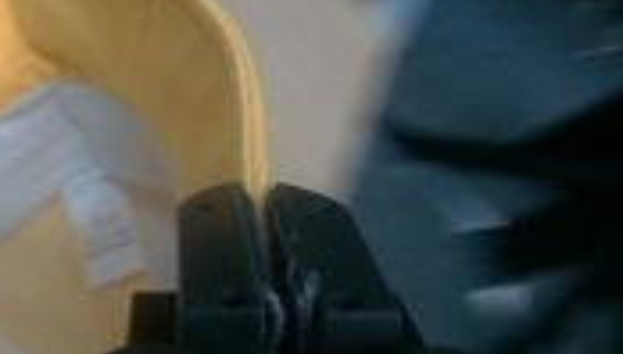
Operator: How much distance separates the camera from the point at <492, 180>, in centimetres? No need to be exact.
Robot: Around 153 centimetres
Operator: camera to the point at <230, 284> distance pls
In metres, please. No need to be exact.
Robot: Around 0.08 metres
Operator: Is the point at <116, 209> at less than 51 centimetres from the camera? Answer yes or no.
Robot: Yes
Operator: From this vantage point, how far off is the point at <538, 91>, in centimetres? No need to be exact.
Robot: Around 198 centimetres
